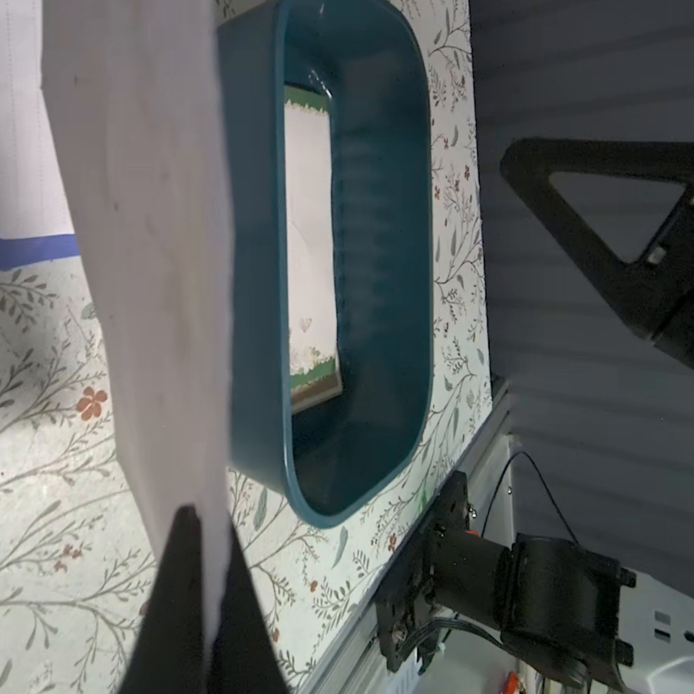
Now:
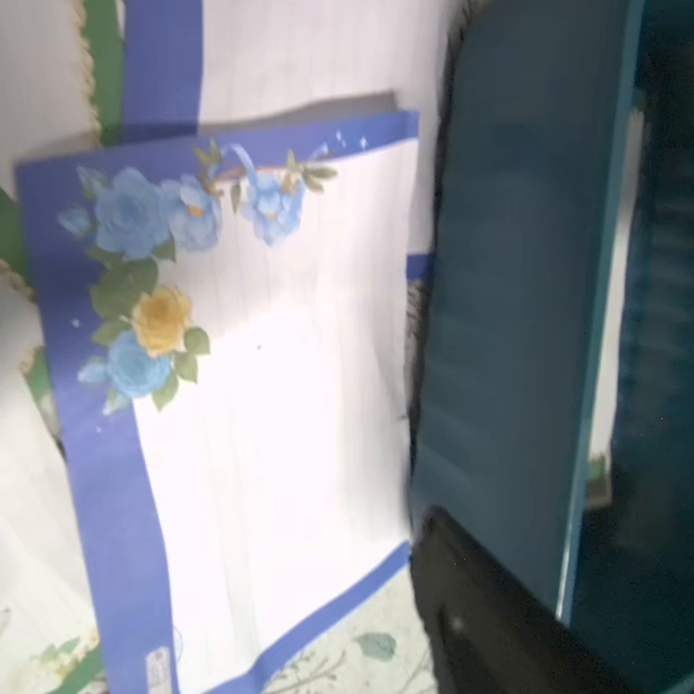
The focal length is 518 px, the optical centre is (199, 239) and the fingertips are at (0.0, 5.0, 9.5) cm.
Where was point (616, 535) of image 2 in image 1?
[348, 414]
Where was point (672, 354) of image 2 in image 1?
[374, 278]
